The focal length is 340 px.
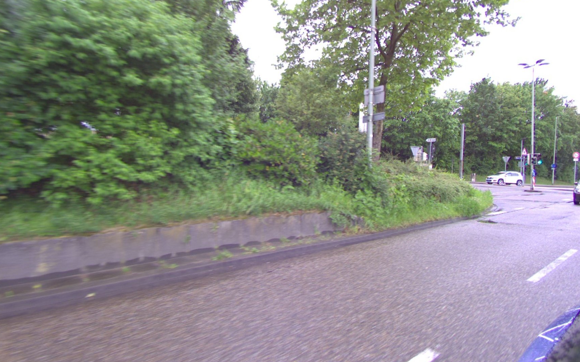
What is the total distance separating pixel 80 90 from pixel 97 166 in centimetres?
103

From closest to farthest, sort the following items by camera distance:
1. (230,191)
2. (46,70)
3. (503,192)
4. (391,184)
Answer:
1. (46,70)
2. (230,191)
3. (391,184)
4. (503,192)

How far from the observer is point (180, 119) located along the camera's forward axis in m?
5.42

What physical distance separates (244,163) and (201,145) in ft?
5.00

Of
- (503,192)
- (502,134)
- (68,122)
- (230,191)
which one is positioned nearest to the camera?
(68,122)

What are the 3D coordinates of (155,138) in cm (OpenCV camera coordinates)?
(-212, -65, 521)

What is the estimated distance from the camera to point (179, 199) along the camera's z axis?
587 cm

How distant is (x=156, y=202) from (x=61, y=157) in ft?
5.02

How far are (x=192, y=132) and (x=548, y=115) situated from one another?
66856 millimetres

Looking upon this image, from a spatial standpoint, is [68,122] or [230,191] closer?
[68,122]

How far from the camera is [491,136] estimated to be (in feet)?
169

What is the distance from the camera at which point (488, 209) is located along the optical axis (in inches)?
533

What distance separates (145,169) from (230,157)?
2.12 meters

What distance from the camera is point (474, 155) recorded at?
5258 centimetres

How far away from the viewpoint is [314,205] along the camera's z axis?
7.48 meters

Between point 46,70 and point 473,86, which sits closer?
point 46,70

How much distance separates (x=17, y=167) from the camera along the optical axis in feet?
13.8

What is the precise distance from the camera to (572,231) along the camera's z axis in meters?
9.01

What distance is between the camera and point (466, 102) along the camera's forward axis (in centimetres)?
5269

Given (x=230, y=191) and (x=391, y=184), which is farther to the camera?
(x=391, y=184)

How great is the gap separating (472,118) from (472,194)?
43.4 meters

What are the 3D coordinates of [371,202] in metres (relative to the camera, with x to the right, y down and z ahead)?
(2.11, 0.52, 8.77)

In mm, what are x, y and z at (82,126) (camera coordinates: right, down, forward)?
(-3123, -794, 4927)
